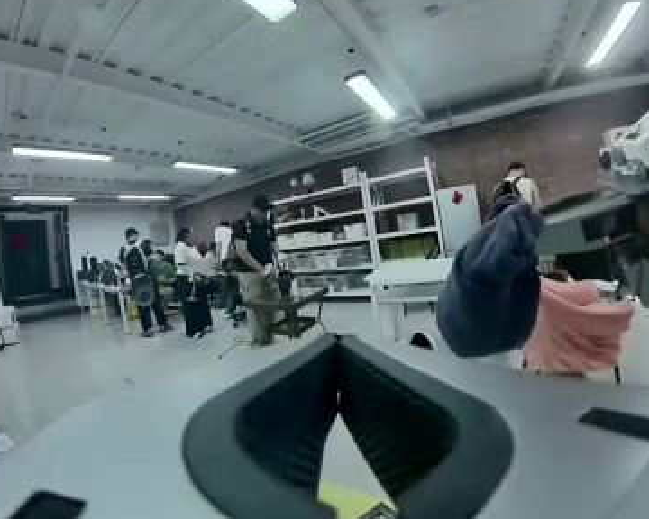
less depth (the point at (159,150) vs the cloth at (489,283))	cloth at (489,283)
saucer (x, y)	not in this picture
the point at (449,319) depth (from camera) (centimetres)	25
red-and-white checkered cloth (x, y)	red-and-white checkered cloth not visible
